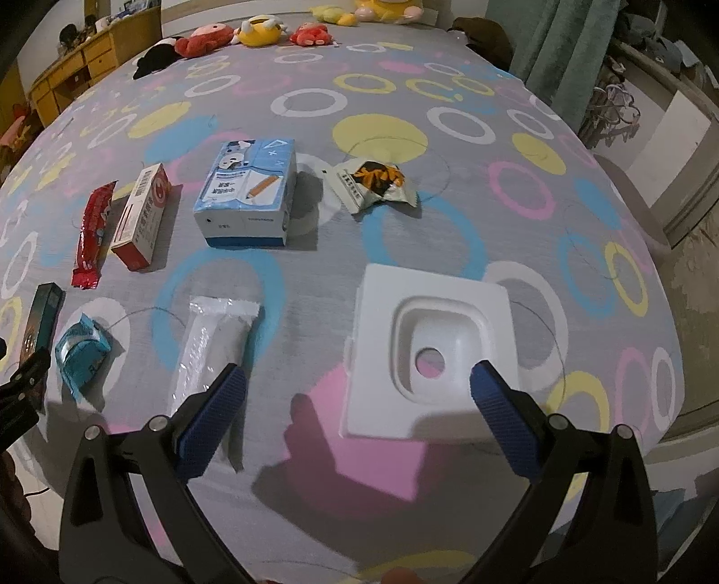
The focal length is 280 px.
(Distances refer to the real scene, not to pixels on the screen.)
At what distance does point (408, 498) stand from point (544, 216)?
11.71 inches

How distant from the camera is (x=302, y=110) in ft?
0.99

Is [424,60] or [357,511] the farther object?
[424,60]

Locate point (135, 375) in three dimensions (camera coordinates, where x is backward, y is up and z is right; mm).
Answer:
(-132, -58, -148)

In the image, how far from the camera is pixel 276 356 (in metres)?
0.15

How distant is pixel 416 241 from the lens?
0.688 ft

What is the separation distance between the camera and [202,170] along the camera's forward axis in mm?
231

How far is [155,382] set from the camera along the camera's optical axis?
13.4cm

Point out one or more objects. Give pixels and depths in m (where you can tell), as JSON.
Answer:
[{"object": "white moulded plastic tray", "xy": [432, 346], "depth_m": 0.168}, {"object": "clear-white sachet", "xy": [211, 342]}, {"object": "crumpled seed packet", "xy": [375, 184], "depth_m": 0.213}]

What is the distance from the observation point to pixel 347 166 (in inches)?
9.23

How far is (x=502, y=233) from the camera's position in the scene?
0.23 meters

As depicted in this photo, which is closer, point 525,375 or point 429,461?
point 429,461

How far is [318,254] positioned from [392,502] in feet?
0.55

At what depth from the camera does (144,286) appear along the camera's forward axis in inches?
6.48

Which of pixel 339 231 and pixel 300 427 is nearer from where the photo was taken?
pixel 300 427

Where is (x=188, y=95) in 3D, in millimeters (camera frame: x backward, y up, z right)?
(-332, 345, -305)

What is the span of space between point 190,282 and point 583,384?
0.32 metres

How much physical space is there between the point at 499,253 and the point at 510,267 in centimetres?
1.5
